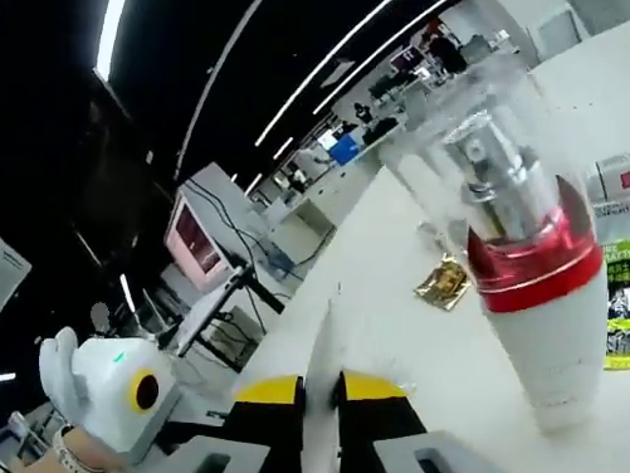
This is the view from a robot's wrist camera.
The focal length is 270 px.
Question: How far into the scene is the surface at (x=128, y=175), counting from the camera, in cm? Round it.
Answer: About 51 cm from the camera.

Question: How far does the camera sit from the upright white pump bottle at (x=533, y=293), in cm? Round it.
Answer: About 4 cm from the camera.

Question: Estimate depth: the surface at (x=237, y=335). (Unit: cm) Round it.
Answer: Close to 177 cm.

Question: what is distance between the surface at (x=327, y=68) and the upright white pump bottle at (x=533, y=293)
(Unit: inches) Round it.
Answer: That's roughly 214 in.

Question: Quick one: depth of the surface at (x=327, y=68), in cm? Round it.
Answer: I'd estimate 438 cm.

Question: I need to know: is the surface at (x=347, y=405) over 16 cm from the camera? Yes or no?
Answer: no

